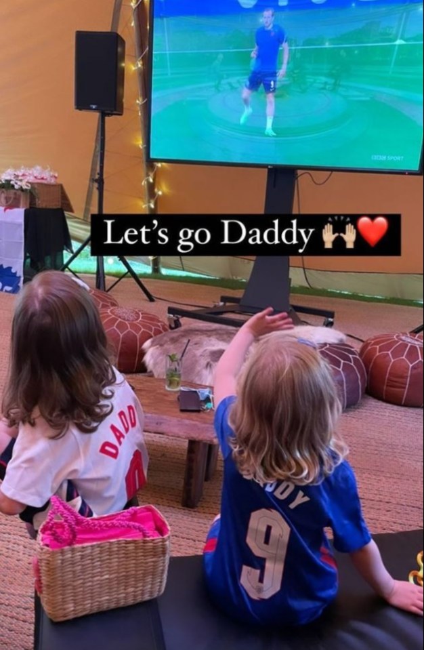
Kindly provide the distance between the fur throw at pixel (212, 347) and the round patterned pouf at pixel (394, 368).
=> 93 cm
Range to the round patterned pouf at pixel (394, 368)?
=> 453 cm
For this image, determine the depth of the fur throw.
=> 441 cm
